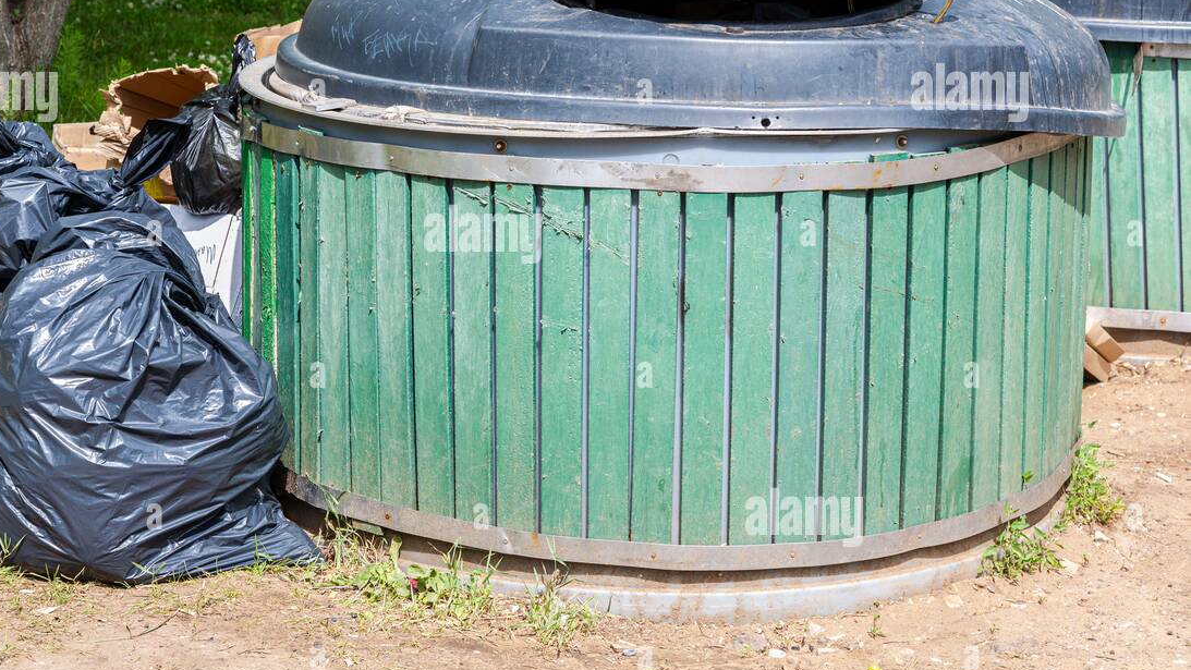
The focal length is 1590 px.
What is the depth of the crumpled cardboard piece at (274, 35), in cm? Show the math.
Opposite edges: (248, 38), (301, 22)
Actual size ≈ 18.2 cm
Apparent size = √((301 - 248)² + (38 - 22)²) = 55 px
Distance from the camera = focal length · actual size / apparent size = 1590 · 18.2 / 55 = 526.1 cm
